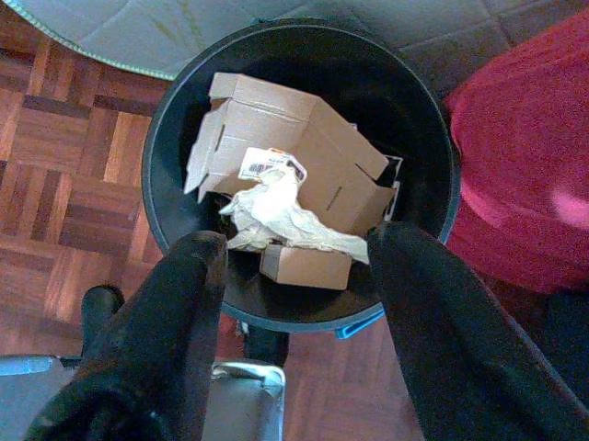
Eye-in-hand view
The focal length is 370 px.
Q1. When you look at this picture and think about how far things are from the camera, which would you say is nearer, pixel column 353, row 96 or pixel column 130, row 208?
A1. pixel column 353, row 96

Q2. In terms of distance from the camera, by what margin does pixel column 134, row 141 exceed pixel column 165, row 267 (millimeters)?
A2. approx. 591 millimetres

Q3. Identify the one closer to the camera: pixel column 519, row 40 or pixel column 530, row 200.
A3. pixel column 530, row 200

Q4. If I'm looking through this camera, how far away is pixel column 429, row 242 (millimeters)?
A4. approx. 83 millimetres

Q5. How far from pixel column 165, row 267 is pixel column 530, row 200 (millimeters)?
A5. approx. 306 millimetres

